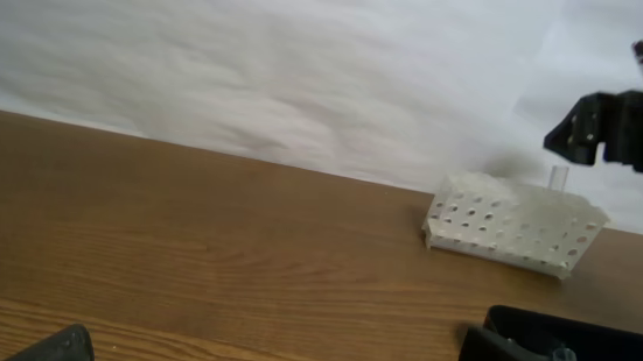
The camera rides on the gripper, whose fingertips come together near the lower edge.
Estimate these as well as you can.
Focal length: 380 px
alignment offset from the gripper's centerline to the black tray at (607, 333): right: 284 millimetres; down: 172 millimetres
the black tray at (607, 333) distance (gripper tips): 386 millimetres
